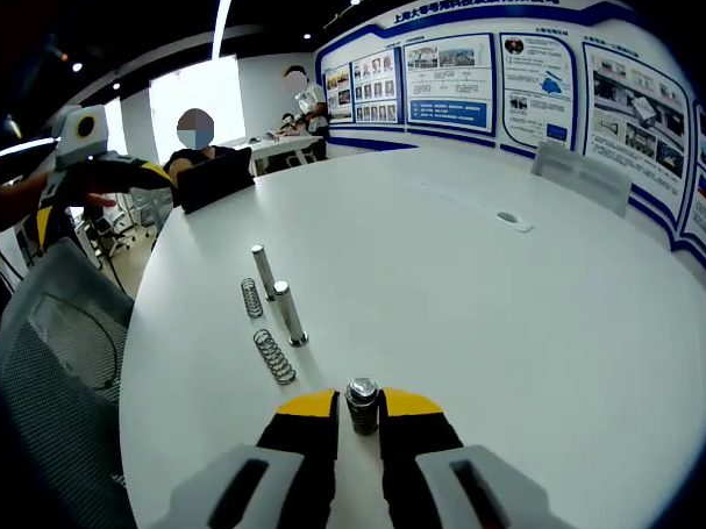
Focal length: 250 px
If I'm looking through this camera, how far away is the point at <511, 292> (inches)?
8.6 inches

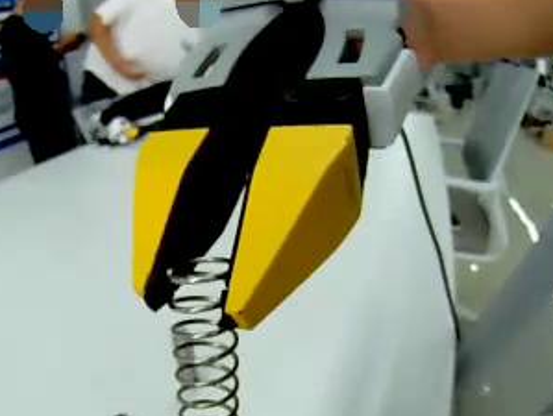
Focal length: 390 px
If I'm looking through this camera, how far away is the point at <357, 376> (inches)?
12.1 inches

